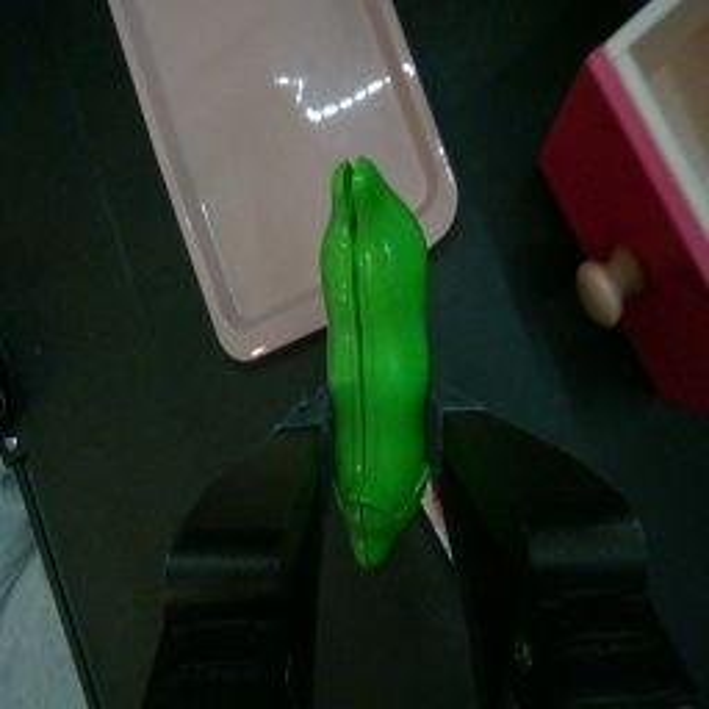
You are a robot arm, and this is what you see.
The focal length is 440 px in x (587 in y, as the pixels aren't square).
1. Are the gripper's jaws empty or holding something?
Holding something
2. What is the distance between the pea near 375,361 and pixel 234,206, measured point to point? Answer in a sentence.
From the pea near 375,361 to pixel 234,206 it is 17.8 cm.
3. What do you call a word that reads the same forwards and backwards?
A word that reads the same in both directions is called a palindrome.
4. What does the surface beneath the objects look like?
A dark, nearly black flat surface
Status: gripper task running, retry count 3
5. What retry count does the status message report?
3 retries
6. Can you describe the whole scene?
A black gripper holds a shiny green toy shaped like a pea pod above a dark surface. A pale pink tray with rounded corners lies beyond it, and part of a red drawer with a round wooden knob is visible on the right. A pale area shows at the lower left edge.
